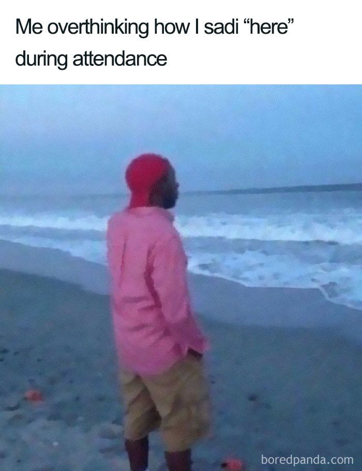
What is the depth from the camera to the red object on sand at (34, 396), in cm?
236.3
